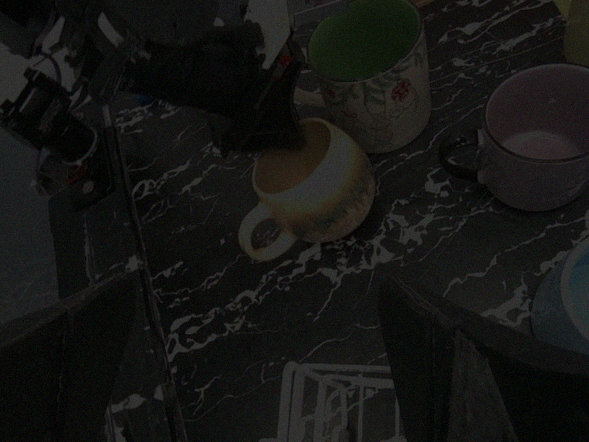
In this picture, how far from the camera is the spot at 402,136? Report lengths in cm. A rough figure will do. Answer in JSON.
{"value_cm": 42}

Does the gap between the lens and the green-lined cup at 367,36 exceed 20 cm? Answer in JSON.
{"value": true}

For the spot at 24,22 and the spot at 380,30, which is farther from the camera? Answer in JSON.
{"value": "spot at 380,30"}

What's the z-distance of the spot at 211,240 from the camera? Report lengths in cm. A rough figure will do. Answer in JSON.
{"value_cm": 47}

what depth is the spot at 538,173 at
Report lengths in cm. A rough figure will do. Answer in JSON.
{"value_cm": 31}

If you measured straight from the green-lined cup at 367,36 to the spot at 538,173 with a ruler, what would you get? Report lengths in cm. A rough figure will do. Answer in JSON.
{"value_cm": 21}

